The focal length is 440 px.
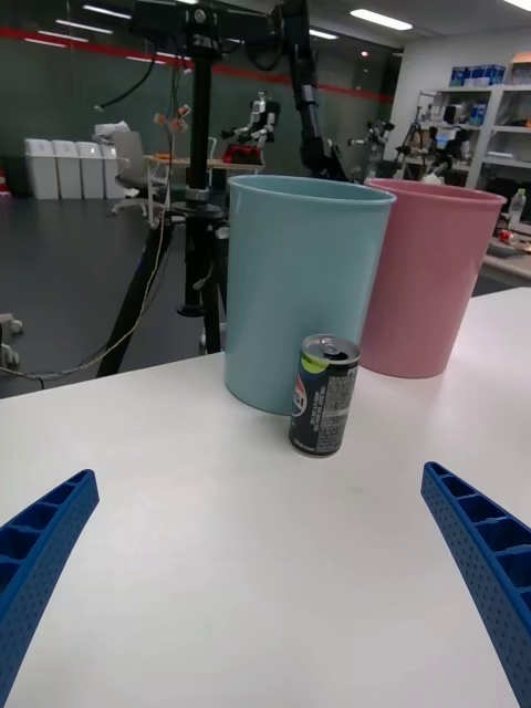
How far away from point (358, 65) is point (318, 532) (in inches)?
336.09

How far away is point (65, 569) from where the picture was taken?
0.929ft

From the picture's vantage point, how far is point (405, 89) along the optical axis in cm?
728.4

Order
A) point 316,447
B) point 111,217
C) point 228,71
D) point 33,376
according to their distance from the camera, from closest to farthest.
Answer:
point 316,447 → point 33,376 → point 111,217 → point 228,71

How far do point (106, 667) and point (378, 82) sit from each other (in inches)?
347.22

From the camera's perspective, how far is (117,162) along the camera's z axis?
548.4cm

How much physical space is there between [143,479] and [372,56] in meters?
8.679

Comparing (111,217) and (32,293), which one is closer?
(32,293)

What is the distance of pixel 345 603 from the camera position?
27.6 cm

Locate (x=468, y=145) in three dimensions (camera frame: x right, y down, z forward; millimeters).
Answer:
(2608, -2685, 5486)

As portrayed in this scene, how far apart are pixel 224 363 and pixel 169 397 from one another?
3.92 inches

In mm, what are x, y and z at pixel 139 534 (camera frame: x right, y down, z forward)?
(-89, 129, 313)

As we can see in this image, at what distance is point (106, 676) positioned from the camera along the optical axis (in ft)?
0.750

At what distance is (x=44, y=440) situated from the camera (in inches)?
15.60

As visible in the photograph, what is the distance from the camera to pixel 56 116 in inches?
223.28

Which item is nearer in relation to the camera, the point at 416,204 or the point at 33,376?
the point at 416,204

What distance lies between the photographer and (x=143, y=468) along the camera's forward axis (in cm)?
37.6

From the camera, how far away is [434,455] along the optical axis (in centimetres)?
42.0

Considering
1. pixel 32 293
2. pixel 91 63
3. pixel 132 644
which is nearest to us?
pixel 132 644

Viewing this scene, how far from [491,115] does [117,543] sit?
26.049 feet

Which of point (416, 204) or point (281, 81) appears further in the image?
point (281, 81)

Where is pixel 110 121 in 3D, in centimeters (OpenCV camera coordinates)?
(-217.4, -333.4, 610.9)

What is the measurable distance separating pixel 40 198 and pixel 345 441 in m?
6.473
